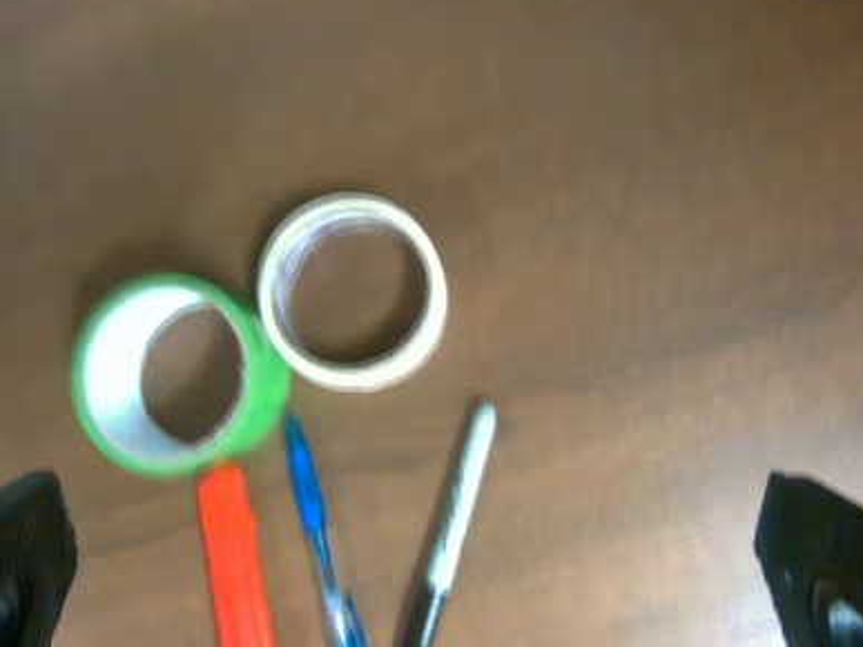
Question: Let's figure out how wide the green tape roll at (163,297) is.
1: 4 inches
2: 13 inches
3: 2 inches
4: 7 inches
Answer: 1

Question: From this vantage point, how far off is the green tape roll at (163,297)?
1: 27 inches
2: 14 inches
Answer: 2

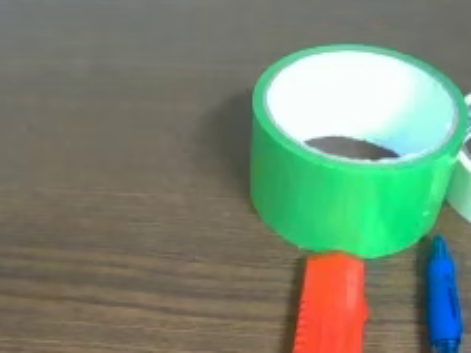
Question: From this vantage point, how far off is the green tape roll at (356,206)?
1: 27 inches
2: 7 inches
3: 11 inches
4: 17 inches
Answer: 3

